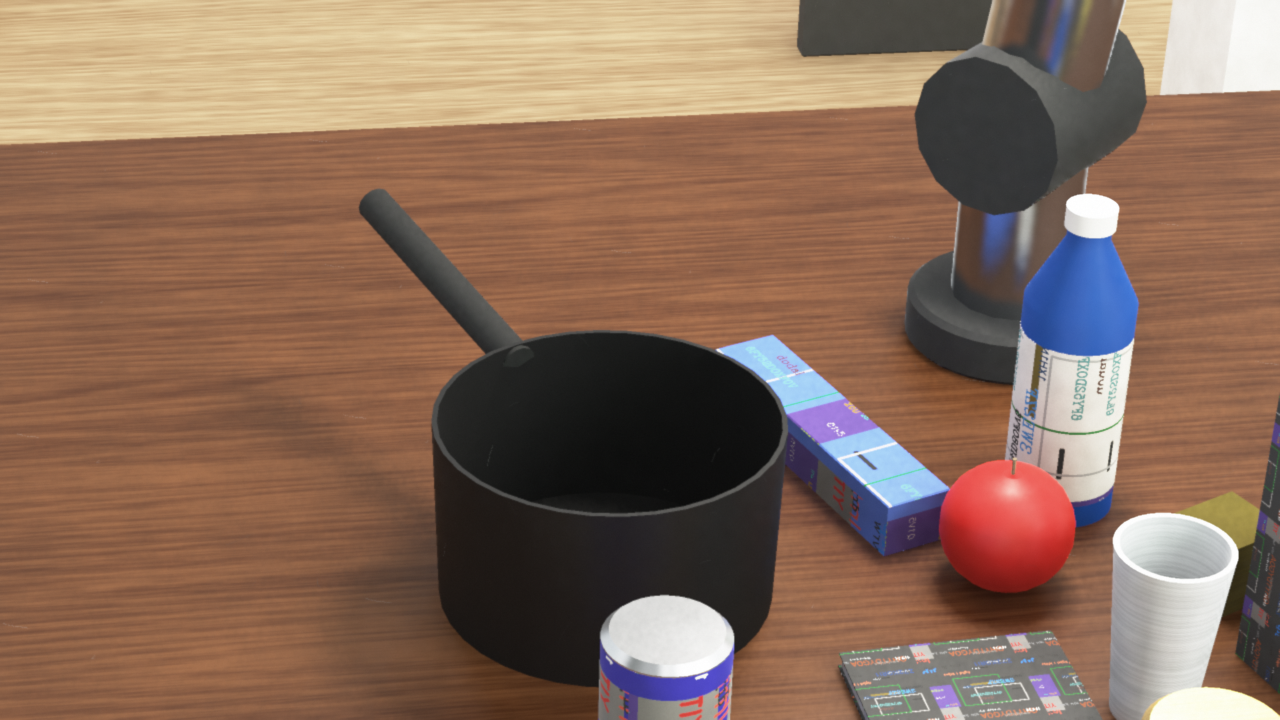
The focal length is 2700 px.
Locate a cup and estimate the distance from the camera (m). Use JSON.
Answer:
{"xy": [1165, 607], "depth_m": 1.417}

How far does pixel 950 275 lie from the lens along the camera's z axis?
6.047ft

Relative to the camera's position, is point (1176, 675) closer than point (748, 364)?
Yes

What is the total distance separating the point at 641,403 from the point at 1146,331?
16.55 inches

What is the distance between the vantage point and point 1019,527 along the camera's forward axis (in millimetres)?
1536

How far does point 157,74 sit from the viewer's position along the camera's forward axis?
3.701m

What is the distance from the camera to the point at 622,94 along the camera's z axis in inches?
145.13

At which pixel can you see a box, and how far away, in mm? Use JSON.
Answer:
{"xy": [847, 454], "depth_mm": 1639}

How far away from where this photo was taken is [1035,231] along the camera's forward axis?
1.758 metres

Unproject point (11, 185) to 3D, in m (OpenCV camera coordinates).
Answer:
(-0.464, -0.129, 1.998)

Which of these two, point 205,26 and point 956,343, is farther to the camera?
point 205,26

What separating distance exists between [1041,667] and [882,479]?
17.0cm

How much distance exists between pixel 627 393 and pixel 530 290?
0.914 feet

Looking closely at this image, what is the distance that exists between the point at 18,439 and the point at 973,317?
0.623 m

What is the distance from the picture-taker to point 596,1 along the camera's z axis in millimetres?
3965

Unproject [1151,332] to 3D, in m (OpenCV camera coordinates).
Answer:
(0.351, -0.019, 1.854)

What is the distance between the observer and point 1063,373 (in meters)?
1.589

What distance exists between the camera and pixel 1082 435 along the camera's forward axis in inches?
63.32

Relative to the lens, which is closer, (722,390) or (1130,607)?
(1130,607)
